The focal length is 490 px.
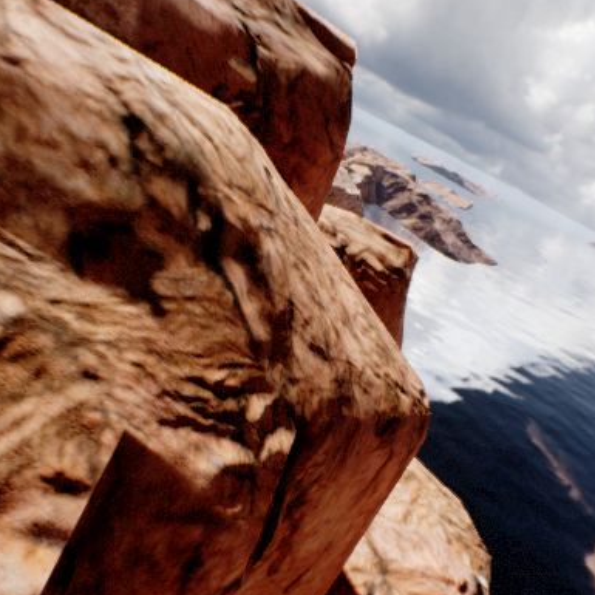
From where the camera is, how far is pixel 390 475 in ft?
38.3

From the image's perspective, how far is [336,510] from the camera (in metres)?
9.52

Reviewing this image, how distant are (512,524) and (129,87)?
169ft

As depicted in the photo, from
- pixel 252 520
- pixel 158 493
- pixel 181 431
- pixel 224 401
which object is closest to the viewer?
pixel 158 493

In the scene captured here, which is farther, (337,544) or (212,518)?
(337,544)

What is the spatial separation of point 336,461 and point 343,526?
316 centimetres

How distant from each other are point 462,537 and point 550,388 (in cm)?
7114

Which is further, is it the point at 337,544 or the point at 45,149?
the point at 337,544

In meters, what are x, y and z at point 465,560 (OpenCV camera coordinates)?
(5.97, 9.37, 17.08)

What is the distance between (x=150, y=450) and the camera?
4.19 metres

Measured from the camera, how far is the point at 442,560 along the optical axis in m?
16.3

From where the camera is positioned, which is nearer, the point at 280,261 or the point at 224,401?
the point at 224,401

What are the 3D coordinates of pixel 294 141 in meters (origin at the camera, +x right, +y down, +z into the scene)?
(-0.10, -4.03, 13.25)

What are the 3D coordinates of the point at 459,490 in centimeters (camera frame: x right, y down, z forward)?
(1552, 1865, 4658)

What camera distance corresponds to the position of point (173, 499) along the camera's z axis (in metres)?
4.38

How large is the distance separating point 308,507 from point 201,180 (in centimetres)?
552

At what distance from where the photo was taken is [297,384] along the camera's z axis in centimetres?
694

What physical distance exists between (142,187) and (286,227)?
12.4 ft

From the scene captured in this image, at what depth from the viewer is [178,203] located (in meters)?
5.82

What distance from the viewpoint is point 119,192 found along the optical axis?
5218 mm

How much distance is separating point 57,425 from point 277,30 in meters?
13.0

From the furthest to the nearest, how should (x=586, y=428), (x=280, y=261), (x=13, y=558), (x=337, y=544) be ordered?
(x=586, y=428) → (x=337, y=544) → (x=280, y=261) → (x=13, y=558)

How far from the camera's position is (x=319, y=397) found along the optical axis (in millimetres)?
7372
